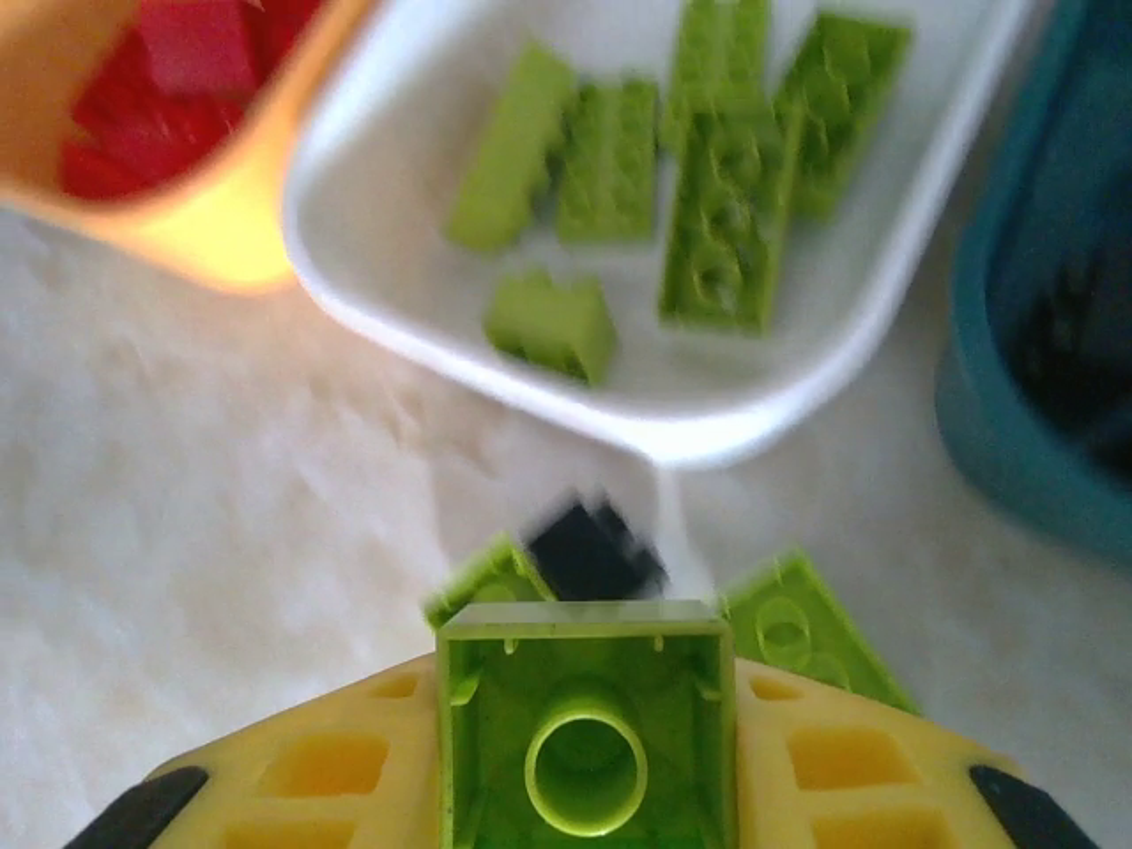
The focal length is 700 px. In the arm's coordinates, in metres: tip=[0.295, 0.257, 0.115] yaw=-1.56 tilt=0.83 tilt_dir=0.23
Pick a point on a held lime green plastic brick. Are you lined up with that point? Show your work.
Held lime green plastic brick: at (586, 743)
Spot straight below the gripper: (570, 694)
Error right in the picture: about 0.005 m
Error up in the picture: about -0.005 m
Picture right, in the arm's axes = (cos(yaw), sin(yaw)) = (cos(-1.56), sin(-1.56)) = (0.011, -1.000)
Picture up, in the arm's axes = (-sin(yaw), cos(yaw)) = (1.000, 0.011)
Move = error right * picture right + error up * picture up = 0.005 * (0.011, -1.000) + (-0.005) * (1.000, 0.011) = (-0.005, -0.005) m
Goal = tip + move = (0.295, 0.257) + (-0.005, -0.005) = (0.290, 0.252) m
Length of the move = sqrt((-0.005)^2 + (-0.005)^2) = 0.007 m
Lined up (within 0.02 m)? 0.007 < 0.02, so yes
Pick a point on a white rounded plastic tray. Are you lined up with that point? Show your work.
White rounded plastic tray: at (743, 425)
Spot straight below the gripper: (570, 694)
Error right in the picture: about 0.028 m
Error up in the picture: about 0.052 m
Picture right, in the arm's axes = (cos(yaw), sin(yaw)) = (cos(-1.56), sin(-1.56)) = (0.011, -1.000)
Picture up, in the arm's axes = (-sin(yaw), cos(yaw)) = (1.000, 0.011)
Move = error right * picture right + error up * picture up = 0.028 * (0.011, -1.000) + 0.052 * (1.000, 0.011) = (0.052, -0.027) m
Goal = tip + move = (0.295, 0.257) + (0.052, -0.027) = (0.347, 0.230) m
Length of the move = sqrt(0.052^2 + (-0.027)^2) = 0.059 m
Lined up (within 0.02 m)? 0.059 >= 0.02, so no
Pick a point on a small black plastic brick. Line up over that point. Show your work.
Small black plastic brick: at (593, 549)
Spot straight below the gripper: (570, 694)
Error right in the picture: about -0.012 m (as if seen from straight overhead; perspective puts the point's pixel right of the landing spot)
Error up in the picture: about 0.034 m
Picture right, in the arm's axes = (cos(yaw), sin(yaw)) = (cos(-1.56), sin(-1.56)) = (0.011, -1.000)
Picture up, in the arm's axes = (-sin(yaw), cos(yaw)) = (1.000, 0.011)
Move = error right * picture right + error up * picture up = -0.012 * (0.011, -1.000) + 0.034 * (1.000, 0.011) = (0.034, 0.012) m
Goal = tip + move = (0.295, 0.257) + (0.034, 0.012) = (0.329, 0.269) m
Length of the move = sqrt(0.034^2 + 0.012^2) = 0.036 m
Lined up before the move (within 0.02 m)? 0.036 >= 0.02, so no
